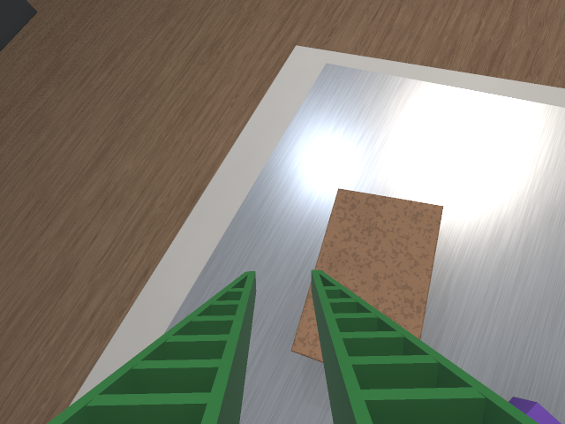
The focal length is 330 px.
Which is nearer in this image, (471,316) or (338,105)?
(471,316)

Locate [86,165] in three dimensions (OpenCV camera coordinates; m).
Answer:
(-0.799, -0.189, 1.354)

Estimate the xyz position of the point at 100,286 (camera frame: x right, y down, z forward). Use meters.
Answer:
(-0.603, 0.247, 1.096)

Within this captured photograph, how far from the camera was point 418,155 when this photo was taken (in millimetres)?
291

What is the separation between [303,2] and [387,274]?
1.529 meters

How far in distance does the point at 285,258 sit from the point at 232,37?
1.434 metres

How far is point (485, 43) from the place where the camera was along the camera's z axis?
1099mm

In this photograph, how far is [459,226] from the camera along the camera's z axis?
258mm

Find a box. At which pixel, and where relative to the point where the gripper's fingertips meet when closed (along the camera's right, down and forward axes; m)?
(376, 260), offset (0.065, 0.002, 0.078)

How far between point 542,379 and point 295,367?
159 millimetres

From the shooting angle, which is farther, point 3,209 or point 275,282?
point 3,209

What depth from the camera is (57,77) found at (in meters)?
1.679

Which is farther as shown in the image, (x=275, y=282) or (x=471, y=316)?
(x=275, y=282)

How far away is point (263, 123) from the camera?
0.353 metres

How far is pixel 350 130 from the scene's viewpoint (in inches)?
12.62

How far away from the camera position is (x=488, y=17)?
1140 millimetres

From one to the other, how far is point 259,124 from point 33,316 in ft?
3.943

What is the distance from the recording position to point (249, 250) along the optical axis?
0.296 m
